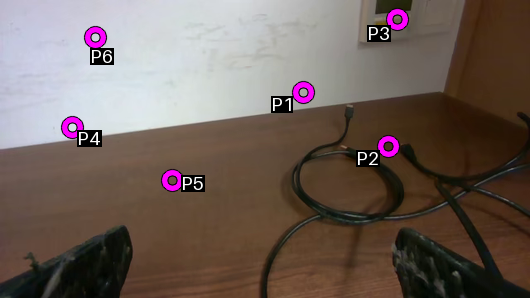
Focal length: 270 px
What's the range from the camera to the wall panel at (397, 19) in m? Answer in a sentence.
From where the picture was taken, the wall panel at (397, 19) is about 0.564 m away.
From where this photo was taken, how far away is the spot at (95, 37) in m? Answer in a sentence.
The spot at (95, 37) is at a depth of 0.504 m.
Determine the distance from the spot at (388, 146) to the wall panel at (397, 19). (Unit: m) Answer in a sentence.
The wall panel at (397, 19) lies at a distance from the spot at (388, 146) of about 0.294 m.
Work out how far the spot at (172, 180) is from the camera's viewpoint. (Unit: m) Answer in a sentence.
From the lens, the spot at (172, 180) is about 0.427 m away.
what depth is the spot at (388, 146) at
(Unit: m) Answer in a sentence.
The z-distance from the camera to the spot at (388, 146) is 0.466 m.
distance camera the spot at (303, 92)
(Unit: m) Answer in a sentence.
The estimated depth of the spot at (303, 92) from the camera is 0.623 m.
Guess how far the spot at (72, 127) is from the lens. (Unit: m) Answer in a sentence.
From where the picture was taken, the spot at (72, 127) is about 0.579 m away.
